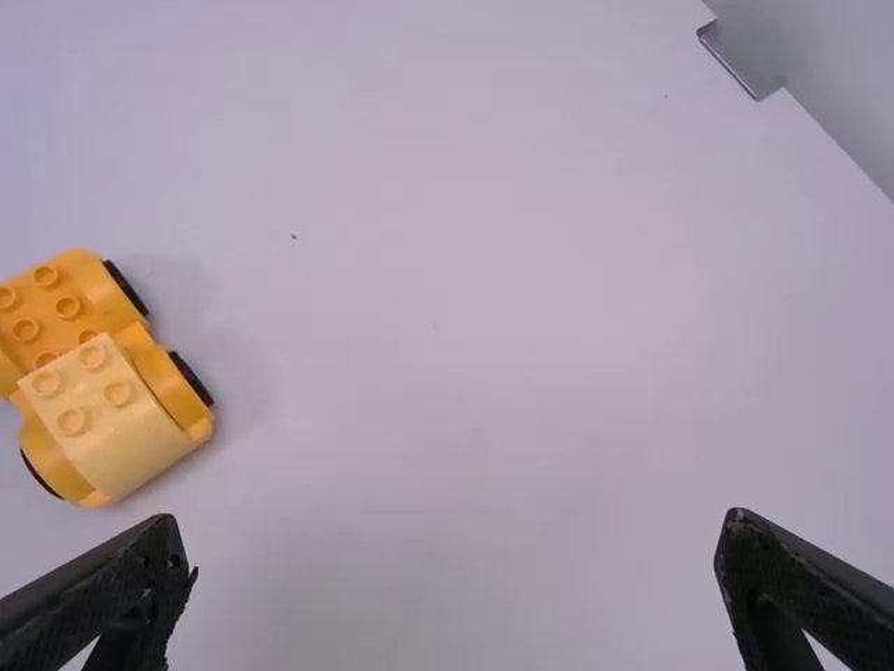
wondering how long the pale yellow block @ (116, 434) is 0.053 m.
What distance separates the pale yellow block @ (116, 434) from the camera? 0.186 m.
